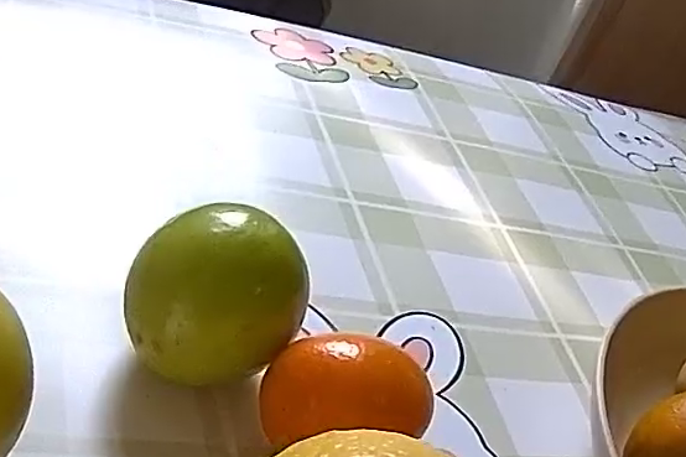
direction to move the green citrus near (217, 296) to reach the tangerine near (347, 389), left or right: right
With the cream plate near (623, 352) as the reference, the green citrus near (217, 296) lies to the left in the picture.
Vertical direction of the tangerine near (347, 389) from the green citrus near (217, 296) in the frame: down
